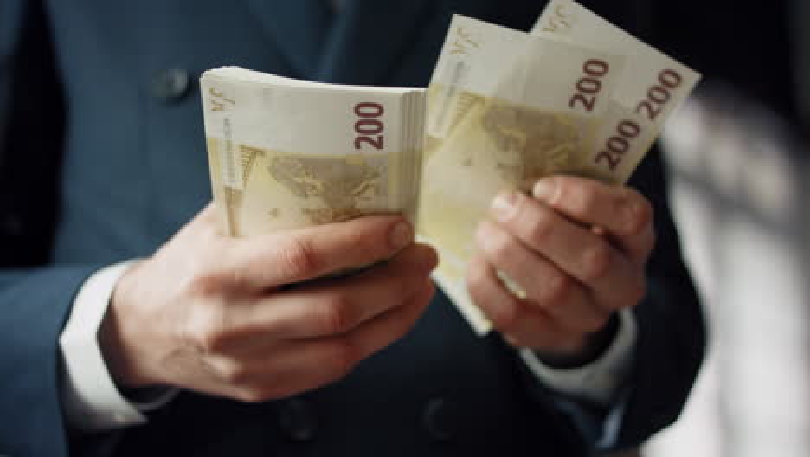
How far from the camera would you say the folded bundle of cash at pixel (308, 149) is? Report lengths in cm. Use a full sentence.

The folded bundle of cash at pixel (308, 149) has a depth from the camera of 46.0cm.

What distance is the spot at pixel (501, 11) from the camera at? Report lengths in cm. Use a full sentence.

The camera depth at the spot at pixel (501, 11) is 50.3cm.

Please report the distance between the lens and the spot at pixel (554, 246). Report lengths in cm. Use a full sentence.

The camera sees the spot at pixel (554, 246) at a depth of 51.5cm.

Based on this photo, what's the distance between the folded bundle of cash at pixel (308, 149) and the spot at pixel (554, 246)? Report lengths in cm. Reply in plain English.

Straight-line distance, the folded bundle of cash at pixel (308, 149) to the spot at pixel (554, 246): 12.9cm.

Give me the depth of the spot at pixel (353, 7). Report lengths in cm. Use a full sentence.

The distance from the camera to the spot at pixel (353, 7) is 50.2cm.

